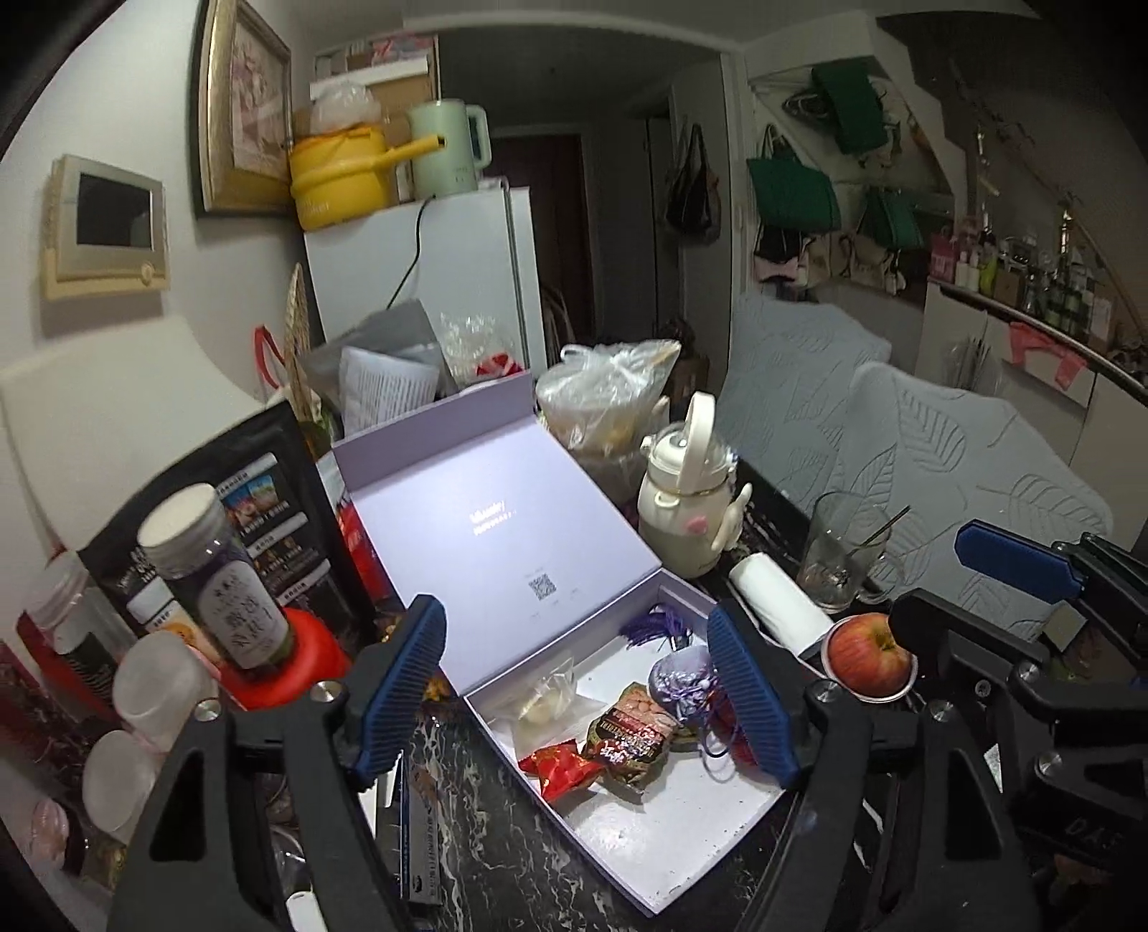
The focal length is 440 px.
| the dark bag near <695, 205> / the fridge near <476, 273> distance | 1562 mm |
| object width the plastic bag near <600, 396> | 145 mm |
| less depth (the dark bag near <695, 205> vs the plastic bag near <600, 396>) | the plastic bag |
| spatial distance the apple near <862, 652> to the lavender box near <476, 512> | 368 mm |
